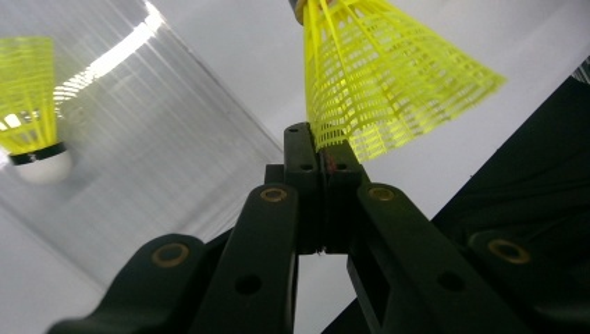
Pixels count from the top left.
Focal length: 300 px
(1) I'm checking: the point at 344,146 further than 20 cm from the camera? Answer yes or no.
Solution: No.
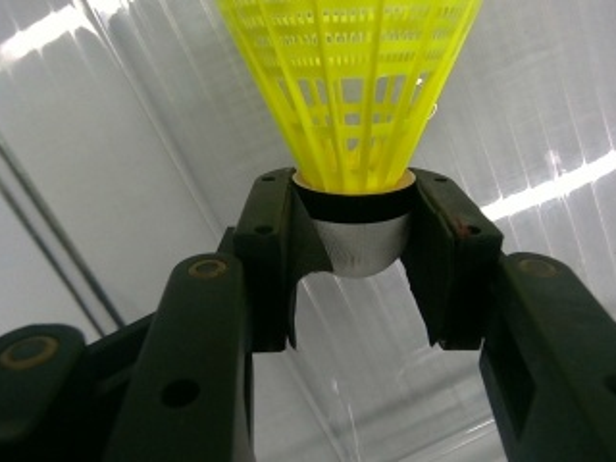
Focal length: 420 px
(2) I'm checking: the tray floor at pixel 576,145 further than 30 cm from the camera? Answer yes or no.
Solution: No.
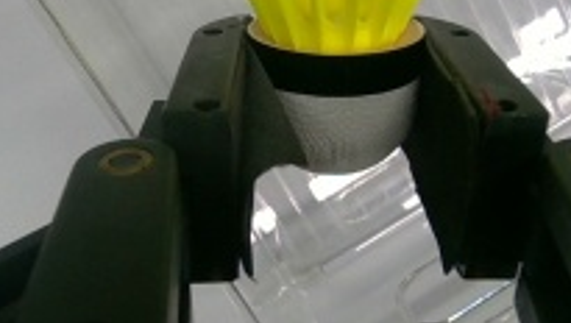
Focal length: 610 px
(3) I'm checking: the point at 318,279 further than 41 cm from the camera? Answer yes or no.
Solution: No.
